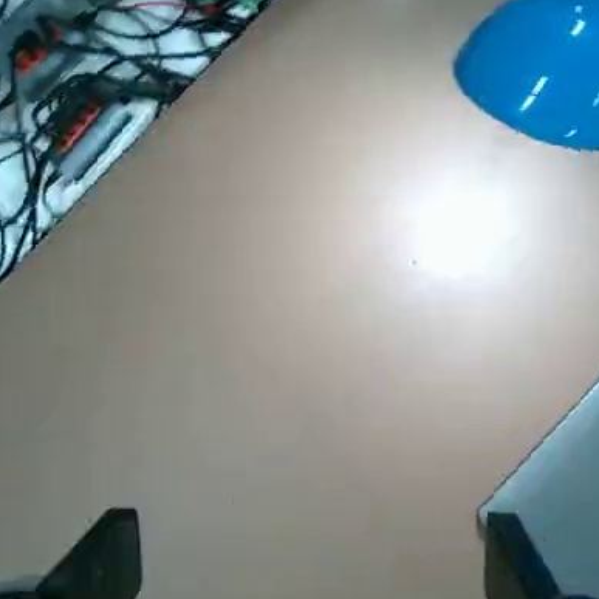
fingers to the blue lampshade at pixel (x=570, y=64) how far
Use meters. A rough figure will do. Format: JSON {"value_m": 0.27}
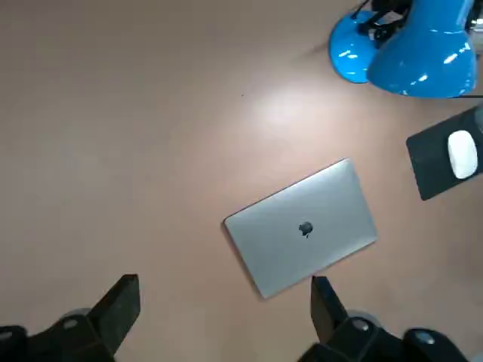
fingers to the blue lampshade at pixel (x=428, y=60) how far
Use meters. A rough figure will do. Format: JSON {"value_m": 0.32}
